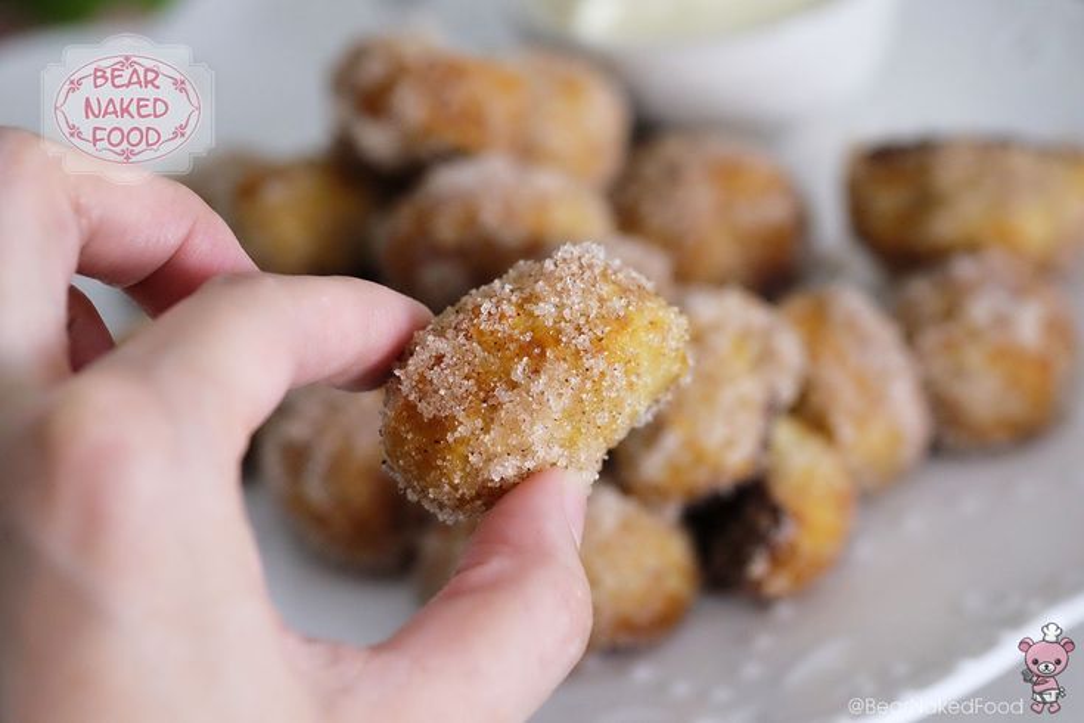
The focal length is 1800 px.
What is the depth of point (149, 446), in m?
0.175
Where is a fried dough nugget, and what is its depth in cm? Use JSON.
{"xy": [530, 379], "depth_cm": 22.4}
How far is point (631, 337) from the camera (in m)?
0.225
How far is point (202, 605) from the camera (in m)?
0.179
